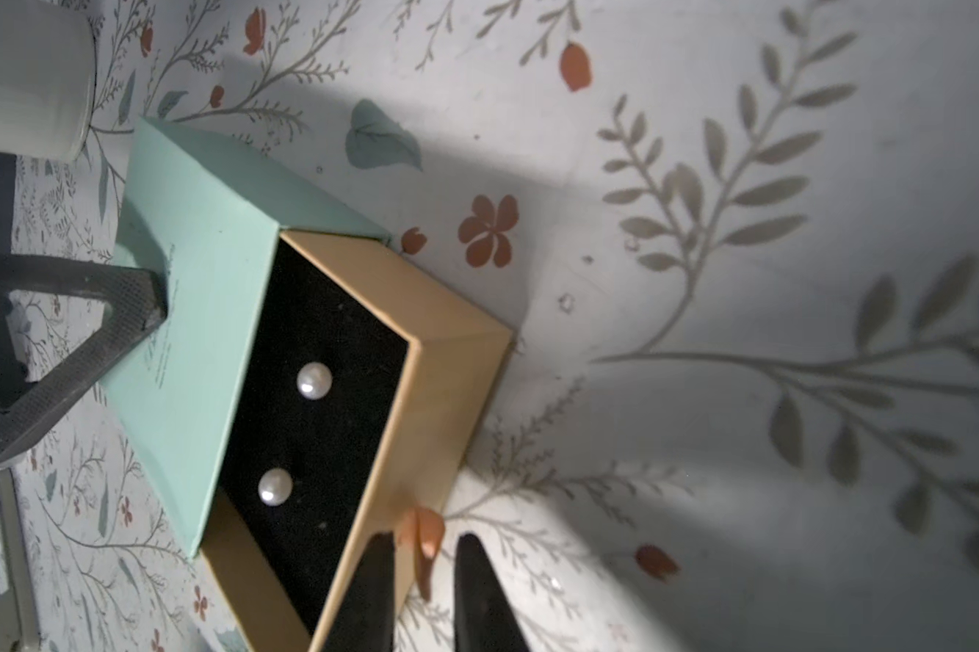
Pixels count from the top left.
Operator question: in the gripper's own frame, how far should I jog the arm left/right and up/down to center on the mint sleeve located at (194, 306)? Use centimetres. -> It's 6.4 cm to the left and 2.2 cm up in the gripper's frame.
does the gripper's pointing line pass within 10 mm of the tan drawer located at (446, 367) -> no
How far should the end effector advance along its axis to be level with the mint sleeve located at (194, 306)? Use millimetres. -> Around 53 mm to go.
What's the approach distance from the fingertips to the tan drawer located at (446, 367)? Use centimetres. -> 1.4 cm more.
